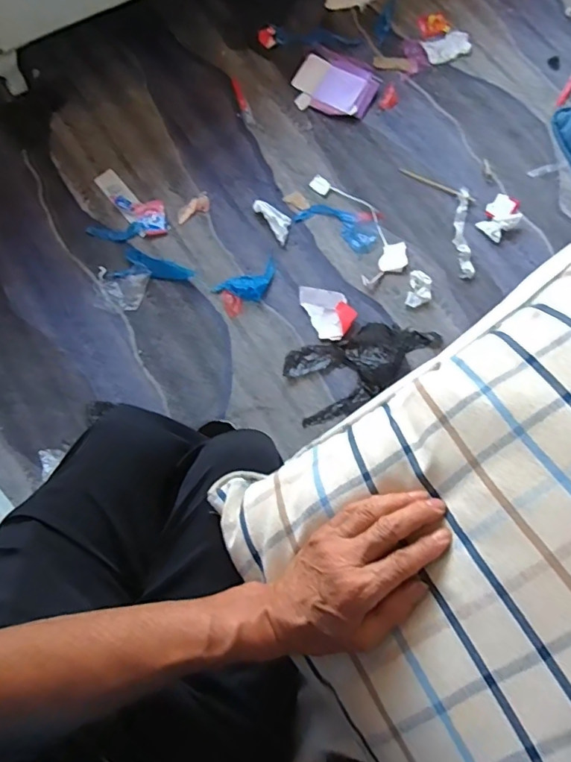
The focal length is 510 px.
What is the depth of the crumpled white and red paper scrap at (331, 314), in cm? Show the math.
Edge pixels: (306, 313), (357, 313)
Actual size ≈ 10.9 cm
Apparent size = 357 − 306 = 51 px
Distance = focal length × actual size / apparent size = 510 × 10.9 / 51 = 109.0 cm
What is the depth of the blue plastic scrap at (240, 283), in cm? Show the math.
Edge pixels: (214, 293), (274, 266)
Actual size ≈ 14.5 cm
Apparent size = √((274 − 214)² + (293 − 266)²) = 66 px
Distance = focal length × actual size / apparent size = 510 × 14.5 / 66 = 112.0 cm
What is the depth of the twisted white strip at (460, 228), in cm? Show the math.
Edge pixels: (461, 188), (464, 279)
Actual size ≈ 20.5 cm
Apparent size = √((464 − 461)² + (279 − 188)²) = 91 px
Distance = focal length × actual size / apparent size = 510 × 20.5 / 91 = 114.9 cm
